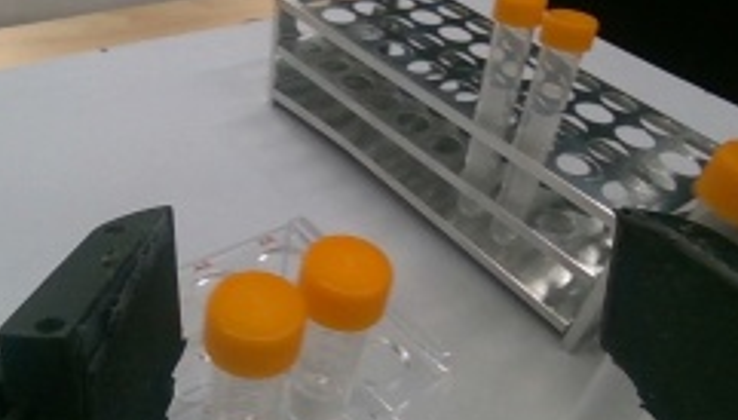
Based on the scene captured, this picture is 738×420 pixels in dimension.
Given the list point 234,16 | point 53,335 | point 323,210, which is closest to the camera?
point 53,335

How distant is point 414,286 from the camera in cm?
32.4

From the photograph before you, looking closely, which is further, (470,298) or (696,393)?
(470,298)

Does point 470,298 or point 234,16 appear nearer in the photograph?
point 470,298

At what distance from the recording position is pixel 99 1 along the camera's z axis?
2.121m

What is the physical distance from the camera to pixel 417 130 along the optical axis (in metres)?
0.365

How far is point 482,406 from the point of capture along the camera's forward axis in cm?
27.4

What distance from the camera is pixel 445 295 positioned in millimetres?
322

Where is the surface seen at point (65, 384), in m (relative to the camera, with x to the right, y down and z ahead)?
(-0.031, 0.018, 0.065)

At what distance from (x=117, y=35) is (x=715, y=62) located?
3.265 feet

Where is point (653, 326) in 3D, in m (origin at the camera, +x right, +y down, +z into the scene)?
(0.039, 0.016, 0.094)

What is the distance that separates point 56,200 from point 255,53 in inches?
8.17

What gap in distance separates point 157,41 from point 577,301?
34.2 centimetres

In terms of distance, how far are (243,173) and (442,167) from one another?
0.114 metres

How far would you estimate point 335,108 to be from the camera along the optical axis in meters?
0.398

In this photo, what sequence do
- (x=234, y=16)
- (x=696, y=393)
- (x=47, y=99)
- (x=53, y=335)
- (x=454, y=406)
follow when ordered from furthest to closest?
(x=234, y=16), (x=47, y=99), (x=454, y=406), (x=696, y=393), (x=53, y=335)

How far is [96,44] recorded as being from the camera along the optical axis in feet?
1.643

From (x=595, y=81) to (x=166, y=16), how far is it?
364mm

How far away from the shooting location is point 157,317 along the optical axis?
0.087 m

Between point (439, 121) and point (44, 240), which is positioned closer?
point (44, 240)

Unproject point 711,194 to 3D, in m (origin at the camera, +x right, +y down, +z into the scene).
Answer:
(0.072, -0.003, 0.144)

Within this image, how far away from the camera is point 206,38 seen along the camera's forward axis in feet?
1.613

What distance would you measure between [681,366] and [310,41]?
0.350 m
